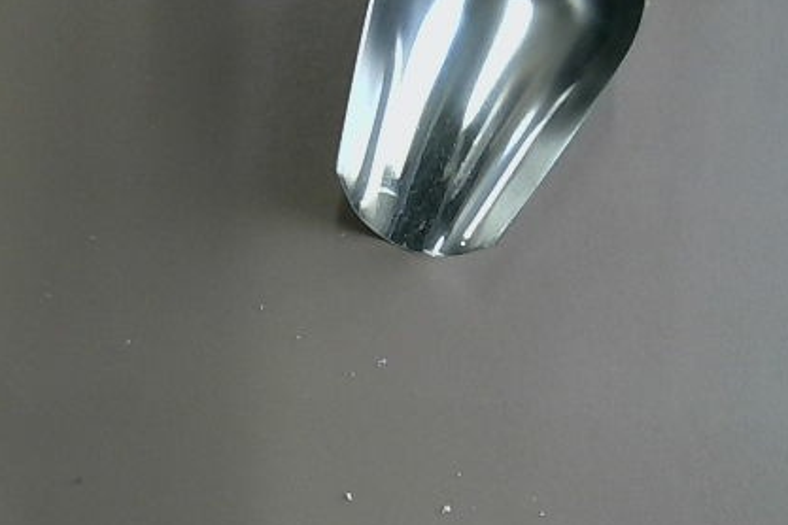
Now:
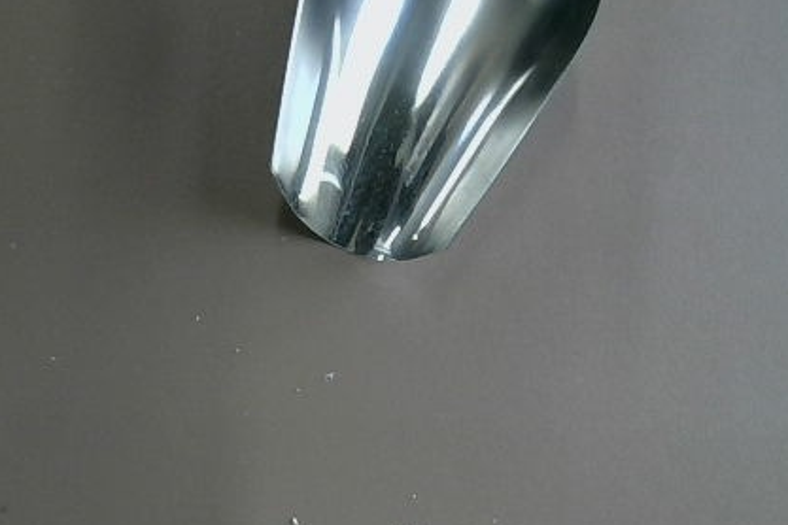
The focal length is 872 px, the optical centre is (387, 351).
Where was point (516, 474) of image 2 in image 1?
[554, 457]
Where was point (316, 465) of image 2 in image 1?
[369, 445]
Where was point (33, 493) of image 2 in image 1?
[108, 467]
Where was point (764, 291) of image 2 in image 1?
[784, 290]
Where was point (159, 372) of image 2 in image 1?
[226, 357]
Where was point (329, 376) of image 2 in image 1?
[383, 363]
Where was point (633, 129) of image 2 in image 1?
[665, 139]
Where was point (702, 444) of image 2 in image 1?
[726, 431]
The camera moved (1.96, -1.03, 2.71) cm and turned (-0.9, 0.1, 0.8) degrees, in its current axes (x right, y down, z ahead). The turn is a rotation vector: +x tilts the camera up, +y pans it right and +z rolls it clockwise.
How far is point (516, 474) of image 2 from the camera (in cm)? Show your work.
In image 1: (554, 457)
Lens distortion: small
Without the rotation = (554, 457) rotated by (0.9, -0.1, -0.8) degrees = (553, 441)
Parallax in x = 553 - 516 = 37 px
Pixels from centre = 553 - 387 = 166 px
Depth = (focal length · move right - pixels from centre · move ahead) / parallax = (872 · 1.96 - 166 · 2.71) / 37 = (1709.12 - 449.86) / 37 = 1259.26 / 37 = 34.0 cm
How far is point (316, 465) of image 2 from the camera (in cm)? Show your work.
In image 1: (369, 445)
Lens distortion: small
Without the rotation = (369, 445) rotated by (0.9, -0.1, -0.8) degrees = (369, 431)
Parallax in x = 369 - 316 = 53 px
Pixels from centre = 369 - 387 = -18 px
Depth = (focal length · move right - pixels from centre · move ahead) / parallax = (872 · 1.96 - (-18) · 2.71) / 53 = (1709.12 - (-48.78)) / 53 = 1757.9 / 53 = 33.2 cm
